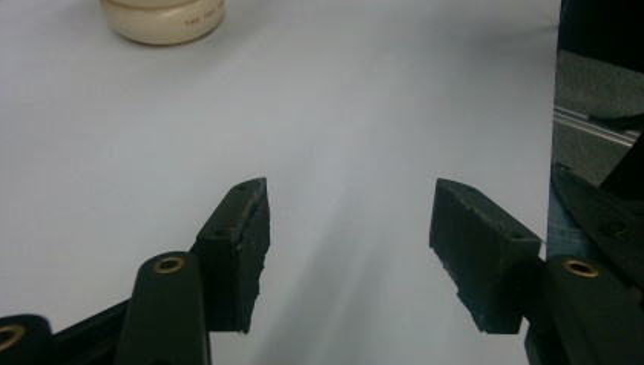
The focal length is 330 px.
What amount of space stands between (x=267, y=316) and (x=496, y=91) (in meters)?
0.257

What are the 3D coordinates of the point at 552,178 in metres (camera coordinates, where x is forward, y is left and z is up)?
(0.361, -0.252, 0.004)

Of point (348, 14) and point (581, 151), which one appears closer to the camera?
point (348, 14)

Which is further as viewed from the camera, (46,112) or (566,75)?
(566,75)

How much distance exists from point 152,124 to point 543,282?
0.245 metres

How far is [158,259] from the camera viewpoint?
69mm

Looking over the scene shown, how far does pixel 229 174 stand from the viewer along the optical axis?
0.217m

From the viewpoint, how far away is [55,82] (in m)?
0.254

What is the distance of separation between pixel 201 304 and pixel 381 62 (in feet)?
0.917

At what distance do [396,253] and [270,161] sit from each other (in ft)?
0.330

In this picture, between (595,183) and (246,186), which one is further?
(595,183)

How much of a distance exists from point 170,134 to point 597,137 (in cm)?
151.4

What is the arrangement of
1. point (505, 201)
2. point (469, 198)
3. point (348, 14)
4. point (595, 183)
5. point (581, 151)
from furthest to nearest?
point (581, 151) > point (595, 183) > point (348, 14) > point (505, 201) > point (469, 198)

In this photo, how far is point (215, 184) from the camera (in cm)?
21.2

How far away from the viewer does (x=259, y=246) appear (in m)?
0.090

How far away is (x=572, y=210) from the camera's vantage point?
32.5 cm

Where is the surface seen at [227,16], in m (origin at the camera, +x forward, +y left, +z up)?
(0.319, 0.091, 0.160)

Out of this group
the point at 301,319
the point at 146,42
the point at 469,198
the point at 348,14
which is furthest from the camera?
the point at 348,14

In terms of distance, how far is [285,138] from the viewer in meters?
0.238

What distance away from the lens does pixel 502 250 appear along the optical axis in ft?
0.230

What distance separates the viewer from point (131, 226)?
192 mm

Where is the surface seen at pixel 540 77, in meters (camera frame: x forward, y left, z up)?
(0.301, -0.199, 0.096)

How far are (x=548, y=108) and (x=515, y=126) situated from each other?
0.044 m
